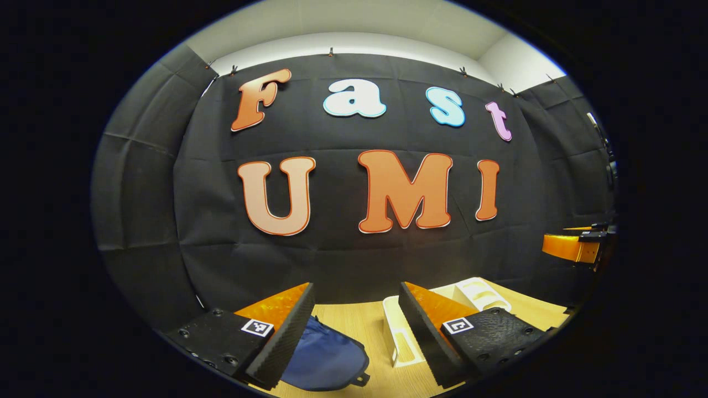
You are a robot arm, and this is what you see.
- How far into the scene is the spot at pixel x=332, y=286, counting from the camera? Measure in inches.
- approx. 28.1 inches
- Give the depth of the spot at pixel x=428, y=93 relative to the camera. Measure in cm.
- approx. 69.8 centimeters
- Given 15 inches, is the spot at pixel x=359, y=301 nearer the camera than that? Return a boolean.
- false
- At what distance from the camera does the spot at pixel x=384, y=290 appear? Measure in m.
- approx. 0.721 meters
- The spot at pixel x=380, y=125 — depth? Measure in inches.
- approx. 27.4 inches
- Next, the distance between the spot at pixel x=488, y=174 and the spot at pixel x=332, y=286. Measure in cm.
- approx. 99.8 centimeters
